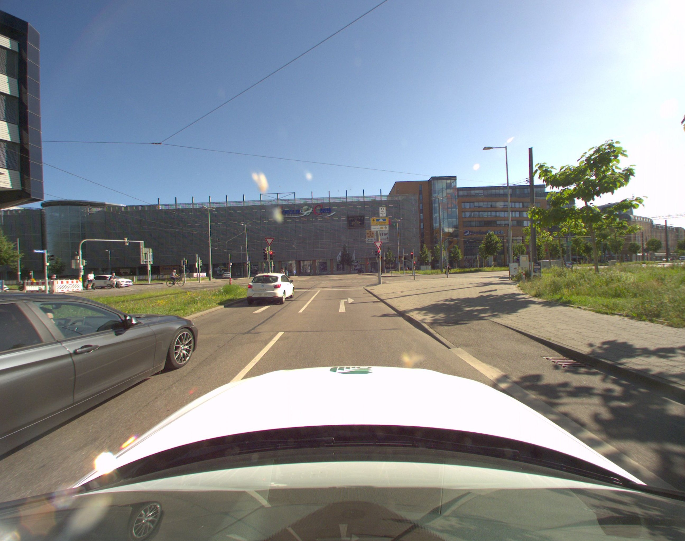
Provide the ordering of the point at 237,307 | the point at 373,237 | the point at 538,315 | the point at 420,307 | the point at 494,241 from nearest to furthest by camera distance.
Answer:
the point at 538,315 < the point at 420,307 < the point at 237,307 < the point at 494,241 < the point at 373,237

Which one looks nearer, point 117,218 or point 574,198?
point 574,198

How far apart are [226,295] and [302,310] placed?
5.13 m

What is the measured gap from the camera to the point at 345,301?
1247 centimetres

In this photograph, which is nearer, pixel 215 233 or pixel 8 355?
pixel 8 355

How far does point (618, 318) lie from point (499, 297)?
14.5ft

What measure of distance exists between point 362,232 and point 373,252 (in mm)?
13731

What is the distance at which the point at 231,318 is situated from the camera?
8.52m

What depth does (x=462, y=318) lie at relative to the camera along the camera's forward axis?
7.31 m

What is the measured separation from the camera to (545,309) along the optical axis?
24.5 feet

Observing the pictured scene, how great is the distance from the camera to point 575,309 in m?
7.29

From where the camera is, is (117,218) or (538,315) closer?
(538,315)

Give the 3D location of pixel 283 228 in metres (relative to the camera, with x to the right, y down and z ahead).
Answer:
(-19.73, -12.29, 78.68)

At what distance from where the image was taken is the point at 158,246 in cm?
7939

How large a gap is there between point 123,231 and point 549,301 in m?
104

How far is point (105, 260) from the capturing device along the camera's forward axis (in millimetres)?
79070

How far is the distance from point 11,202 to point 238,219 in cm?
5941

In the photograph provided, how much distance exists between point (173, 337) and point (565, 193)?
56.4ft

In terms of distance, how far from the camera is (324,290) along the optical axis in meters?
19.0

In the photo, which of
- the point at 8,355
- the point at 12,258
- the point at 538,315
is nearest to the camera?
the point at 8,355

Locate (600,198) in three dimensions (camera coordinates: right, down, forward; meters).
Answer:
(11.28, -3.11, 11.41)

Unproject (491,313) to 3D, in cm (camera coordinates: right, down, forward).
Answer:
(424, 130, 755)

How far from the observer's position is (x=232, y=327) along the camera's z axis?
7139 mm
